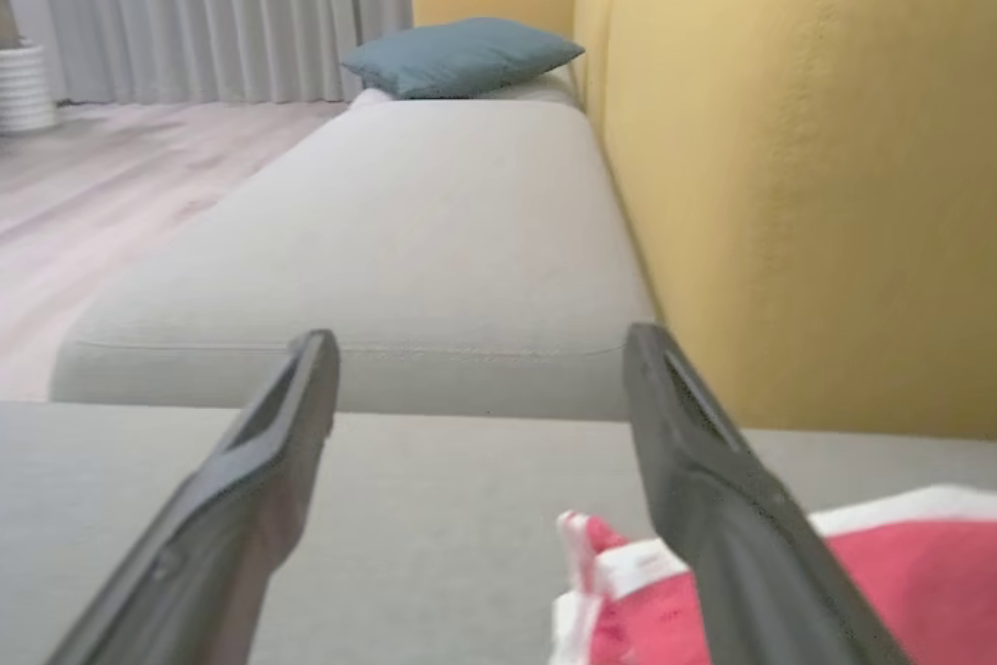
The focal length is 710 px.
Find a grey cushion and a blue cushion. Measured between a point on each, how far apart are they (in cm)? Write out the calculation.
Grey cushion: pixel (429, 238), depth ≈ 74.7 cm
Blue cushion: pixel (448, 61), depth ≈ 162.3 cm
Gap across the image ≈ 47.3 cm
Depth gap = 162.3 - 74.7 = 87.6 cm
Straight-line distance = sqrt(gap across the image^2 + depth gap^2) = sqrt(47.3^2 + 87.6^2) = 99.6 cm
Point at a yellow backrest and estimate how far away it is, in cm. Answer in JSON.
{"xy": [927, 58], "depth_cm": 41.3}
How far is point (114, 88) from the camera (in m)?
3.827
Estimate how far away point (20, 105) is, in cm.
309.7
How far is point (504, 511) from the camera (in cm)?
34.3
